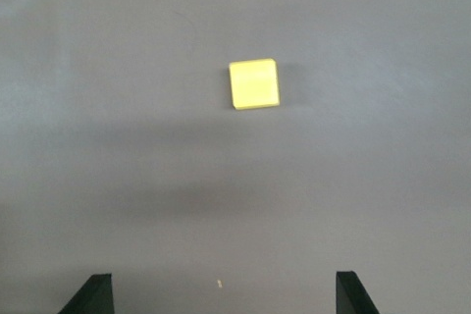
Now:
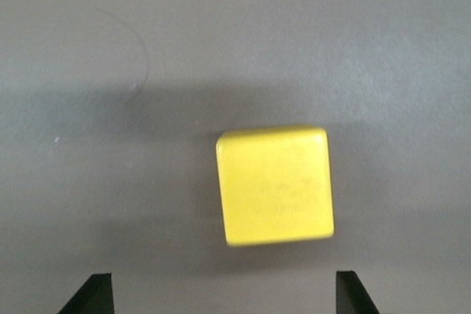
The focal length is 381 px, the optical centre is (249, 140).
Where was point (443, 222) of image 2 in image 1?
[339, 105]
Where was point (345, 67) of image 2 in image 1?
[293, 34]
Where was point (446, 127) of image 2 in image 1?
[339, 61]
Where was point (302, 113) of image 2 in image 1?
[274, 56]
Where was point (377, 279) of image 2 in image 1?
[309, 133]
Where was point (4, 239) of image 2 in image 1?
[133, 118]
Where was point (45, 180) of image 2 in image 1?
[154, 89]
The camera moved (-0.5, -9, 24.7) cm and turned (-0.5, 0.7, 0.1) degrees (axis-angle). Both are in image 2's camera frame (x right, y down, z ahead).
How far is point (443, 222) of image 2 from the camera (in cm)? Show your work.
In image 1: (339, 105)
Lens distortion: small
Without the rotation = (339, 105) rotated by (0.5, -0.7, -0.1) degrees = (334, 102)
Shift in y = 102 - 222 = -120 px
Pixels from centre = 102 - 140 = -38 px
Depth = (focal length × move down - pixels from centre × move ahead) / shift = (381 × (-9) - (-38) × 24.7) / (-120) = (-3429 - (-938.6)) / (-120) = -2490.4 / (-120) = 20.8 cm
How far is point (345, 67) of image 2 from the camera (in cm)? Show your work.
In image 1: (293, 34)
Lens distortion: small
Without the rotation = (293, 34) rotated by (0.5, -0.7, -0.1) degrees = (288, 30)
Shift in x = 288 - 345 = -57 px
Pixels from centre = 288 - 249 = 39 px
Depth = (focal length × move right - pixels from centre × move ahead) / shift = (381 × (-0.5) - 39 × 24.7) / (-57) = (-190.5 - 963.3) / (-57) = -1153.8 / (-57) = 20.2 cm
